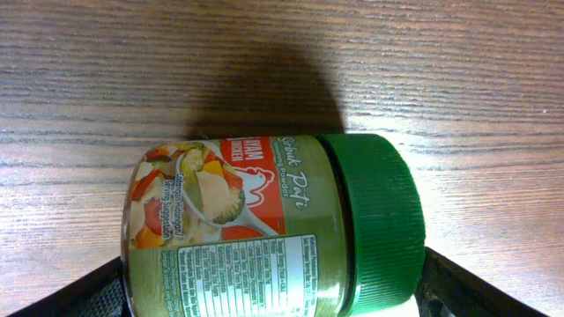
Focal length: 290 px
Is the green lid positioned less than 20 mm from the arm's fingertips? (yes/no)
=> no
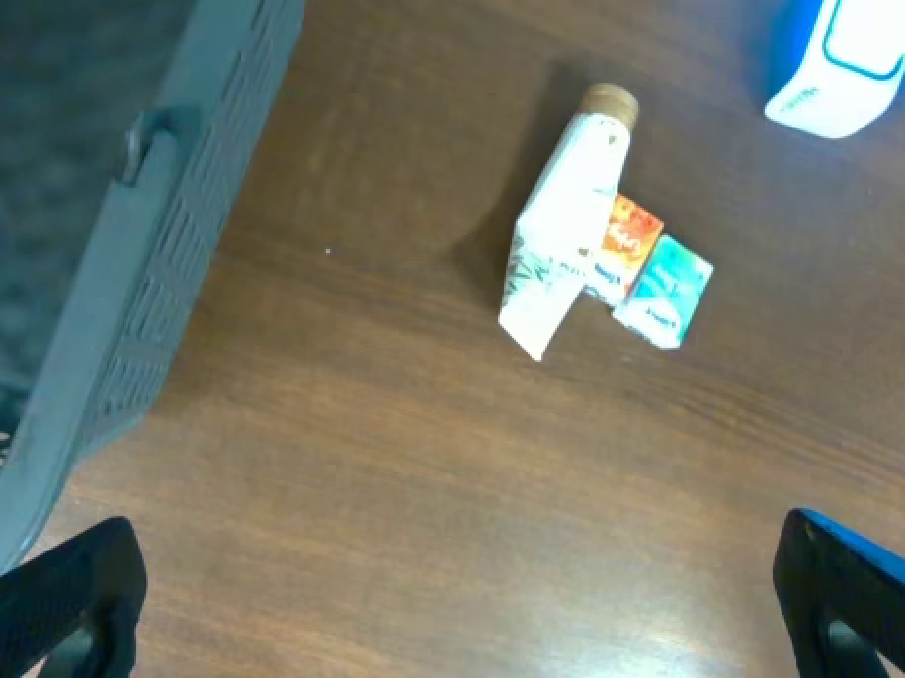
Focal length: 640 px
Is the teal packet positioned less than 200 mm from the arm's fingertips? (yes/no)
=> no
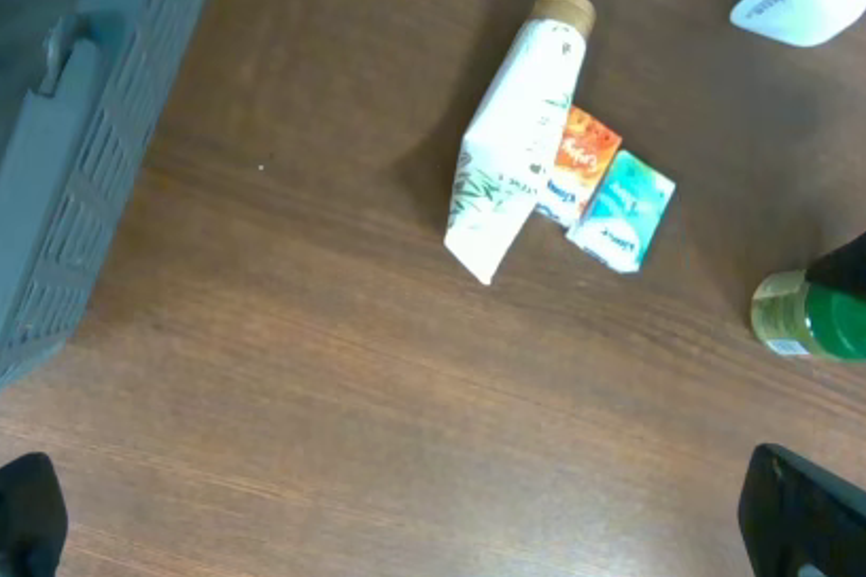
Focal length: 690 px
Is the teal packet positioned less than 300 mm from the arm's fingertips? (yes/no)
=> no
